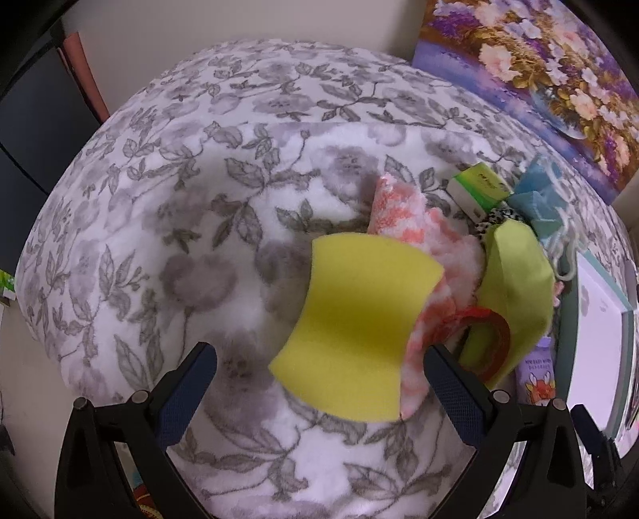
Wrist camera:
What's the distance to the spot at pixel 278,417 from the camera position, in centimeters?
I'd estimate 14.4 centimeters.
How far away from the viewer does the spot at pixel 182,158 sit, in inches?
About 8.4 inches from the camera.
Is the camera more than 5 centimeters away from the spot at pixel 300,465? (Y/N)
Y
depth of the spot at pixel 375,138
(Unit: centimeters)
Close to 22.0 centimeters.
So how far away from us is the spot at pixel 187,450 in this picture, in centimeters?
Somewhere near 12.9 centimeters.
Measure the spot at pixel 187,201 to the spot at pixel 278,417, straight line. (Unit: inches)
About 7.7 inches apart.
